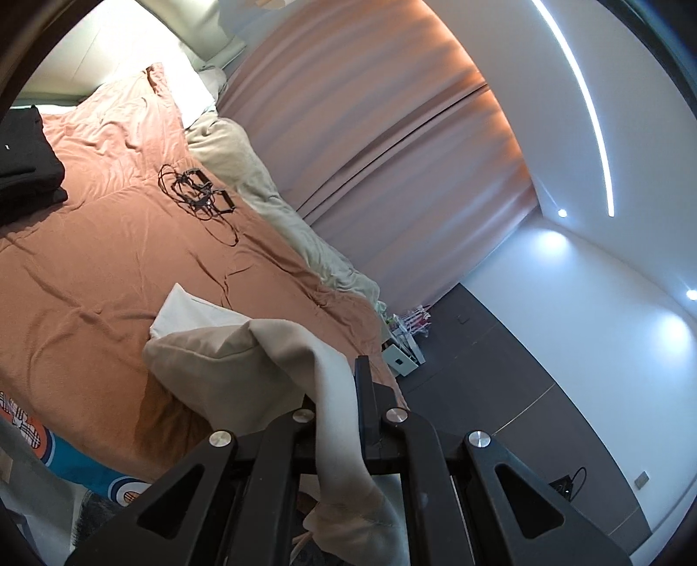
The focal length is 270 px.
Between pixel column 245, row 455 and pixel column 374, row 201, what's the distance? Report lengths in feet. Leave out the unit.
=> 6.4
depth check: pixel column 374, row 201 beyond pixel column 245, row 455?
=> yes
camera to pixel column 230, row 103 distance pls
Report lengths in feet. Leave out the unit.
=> 4.3
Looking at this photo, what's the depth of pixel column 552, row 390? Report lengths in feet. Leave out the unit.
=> 4.4
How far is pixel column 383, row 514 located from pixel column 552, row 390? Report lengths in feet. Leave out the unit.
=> 6.4
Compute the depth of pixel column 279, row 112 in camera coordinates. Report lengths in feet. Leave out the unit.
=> 4.6
